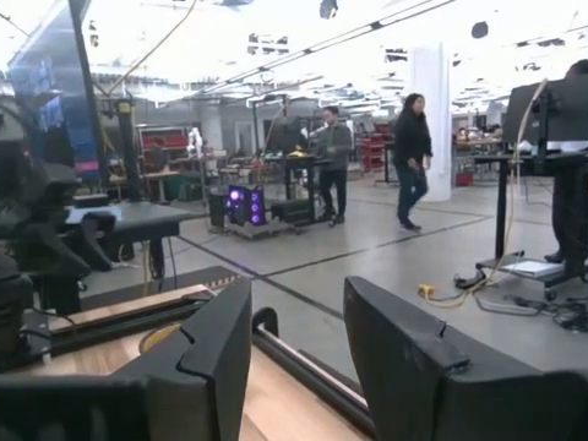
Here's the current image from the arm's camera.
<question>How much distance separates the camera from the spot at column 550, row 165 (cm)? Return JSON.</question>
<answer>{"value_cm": 303.4}</answer>
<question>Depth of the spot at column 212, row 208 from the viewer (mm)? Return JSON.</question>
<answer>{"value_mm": 5574}</answer>
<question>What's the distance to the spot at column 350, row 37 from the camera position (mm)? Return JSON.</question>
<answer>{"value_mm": 6235}</answer>
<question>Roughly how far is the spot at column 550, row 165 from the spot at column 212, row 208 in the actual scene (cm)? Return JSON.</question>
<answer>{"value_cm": 394.5}</answer>
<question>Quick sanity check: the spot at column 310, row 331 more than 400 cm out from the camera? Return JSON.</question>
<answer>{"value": false}</answer>
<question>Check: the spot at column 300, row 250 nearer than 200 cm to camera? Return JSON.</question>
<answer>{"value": false}</answer>
